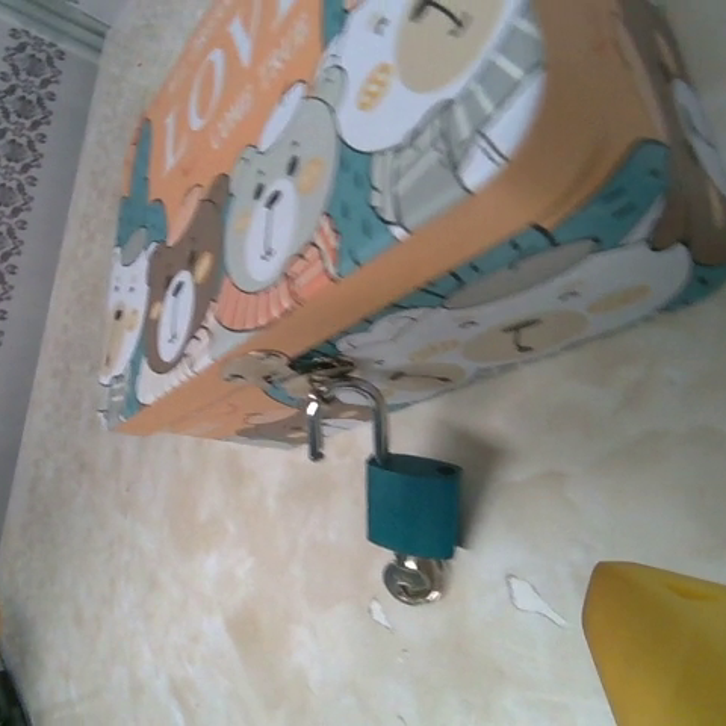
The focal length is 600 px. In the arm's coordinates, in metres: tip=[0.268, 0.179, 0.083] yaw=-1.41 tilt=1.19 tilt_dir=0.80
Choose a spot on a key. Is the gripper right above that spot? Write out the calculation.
Key: at (412, 580)
Spot straight below the gripper: (568, 596)
Gap right in the image ≈ -0.043 m
Gap up in the image ≈ 0.006 m
Image right, in the arm's axes = (cos(yaw), sin(yaw)) = (cos(-1.41), sin(-1.41)) = (0.160, -0.987)
Image up, in the arm's axes = (-sin(yaw), cos(yaw)) = (0.987, 0.160)
Move = gap right × image right + gap up × image up = -0.043 × (0.160, -0.987) + 0.006 × (0.987, 0.160) = (-0.001, 0.043) m
Goal = tip + move = (0.268, 0.179) + (-0.001, 0.043) = (0.267, 0.222) m
Distance to move = √((-0.001)² + 0.043²) = 0.043 m
Lined up (within 0.02 m)? 0.043 ≥ 0.02, so no
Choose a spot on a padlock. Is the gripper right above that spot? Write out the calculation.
Padlock: at (415, 507)
Spot straight below the gripper: (568, 596)
Gap right in the image ≈ -0.027 m
Gap up in the image ≈ 0.023 m
Image right, in the arm's axes = (cos(yaw), sin(yaw)) = (cos(-1.41), sin(-1.41)) = (0.160, -0.987)
Image up, in the arm's axes = (-sin(yaw), cos(yaw)) = (0.987, 0.160)
Move = gap right × image right + gap up × image up = -0.027 × (0.160, -0.987) + 0.023 × (0.987, 0.160) = (0.018, 0.030) m
Goal = tip + move = (0.268, 0.179) + (0.018, 0.030) = (0.286, 0.209) m
Distance to move = √(0.018² + 0.030²) = 0.035 m
Lined up (within 0.02 m)? 0.035 ≥ 0.02, so no
